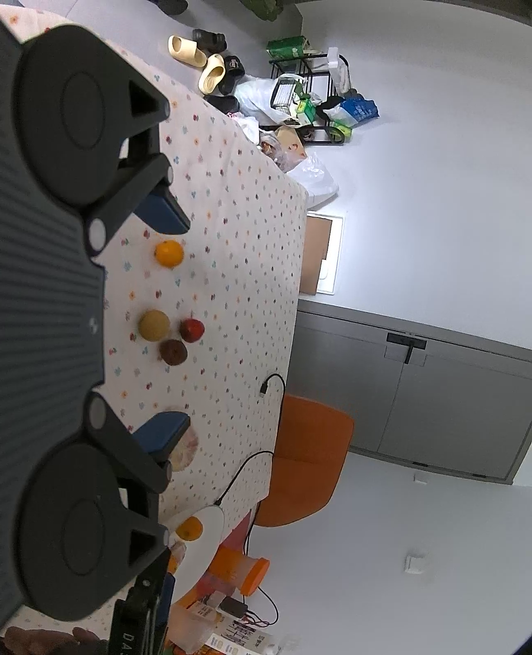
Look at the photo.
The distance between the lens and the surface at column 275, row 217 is 443 mm.
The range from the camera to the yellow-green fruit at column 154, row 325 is 247 mm.
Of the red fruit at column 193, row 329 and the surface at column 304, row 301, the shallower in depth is the red fruit at column 193, row 329.
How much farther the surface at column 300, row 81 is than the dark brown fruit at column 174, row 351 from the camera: 957 mm.
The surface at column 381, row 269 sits 1600 mm from the camera.
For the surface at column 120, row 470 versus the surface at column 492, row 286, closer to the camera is the surface at column 120, row 470.
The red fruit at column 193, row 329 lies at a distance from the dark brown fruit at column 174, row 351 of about 31 mm.
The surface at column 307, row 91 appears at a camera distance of 1452 mm.
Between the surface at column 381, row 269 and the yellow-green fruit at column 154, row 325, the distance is 1592 mm.
